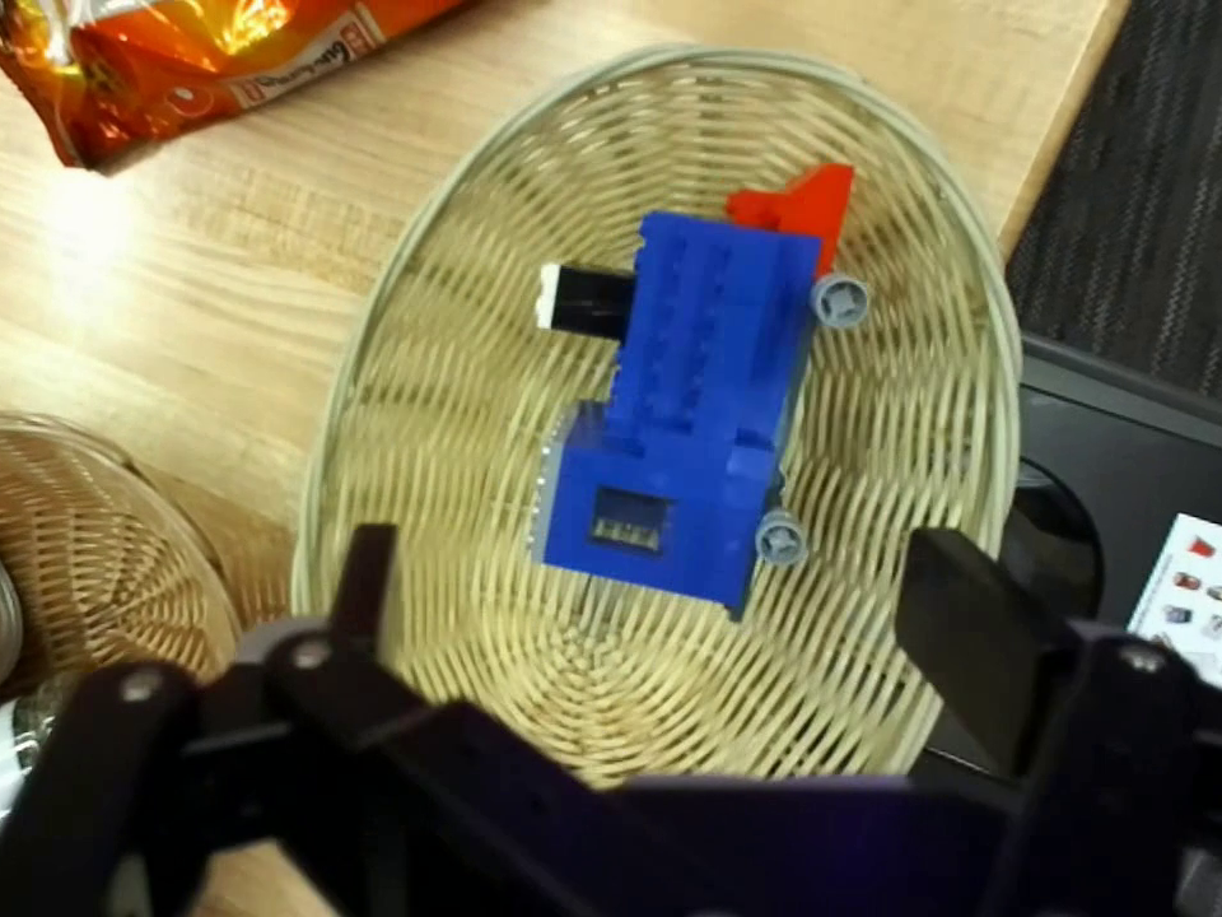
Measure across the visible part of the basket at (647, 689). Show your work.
Actual size ≈ 15.8 cm
Edges: (371, 300), (1001, 530)
Apparent size = sqrt((1001 - 371)^2 + (530 - 300)^2) = 671 px
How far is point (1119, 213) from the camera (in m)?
1.095
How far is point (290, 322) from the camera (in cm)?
30.0
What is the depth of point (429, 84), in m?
0.283
